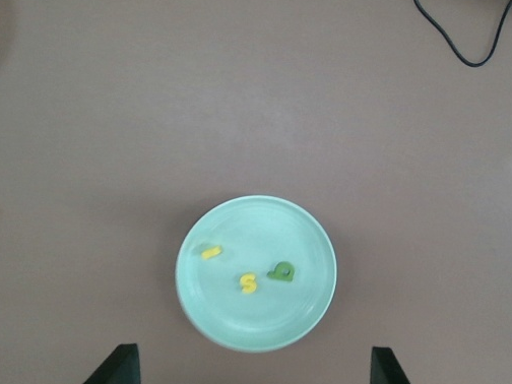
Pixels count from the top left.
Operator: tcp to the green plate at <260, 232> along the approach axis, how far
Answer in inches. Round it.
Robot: 13 in in the pointing direction.
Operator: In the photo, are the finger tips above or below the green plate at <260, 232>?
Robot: The finger tips appear below the green plate at <260, 232> in the photo.
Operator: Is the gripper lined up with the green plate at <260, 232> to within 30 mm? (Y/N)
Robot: Y
